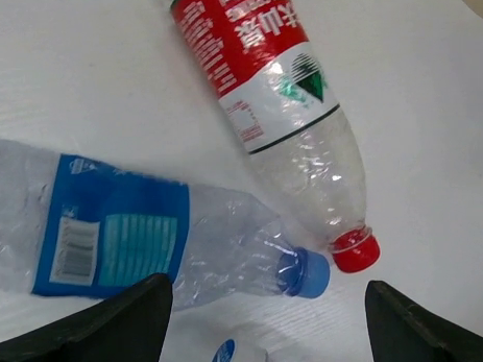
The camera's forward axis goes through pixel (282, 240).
1. In the camera frame (x right, y down, z forward), what are the coordinates of the red label if the origin is placed at the point where the gripper's fingertips meet? Use cm.
(-1.7, -12.3, 5.5)
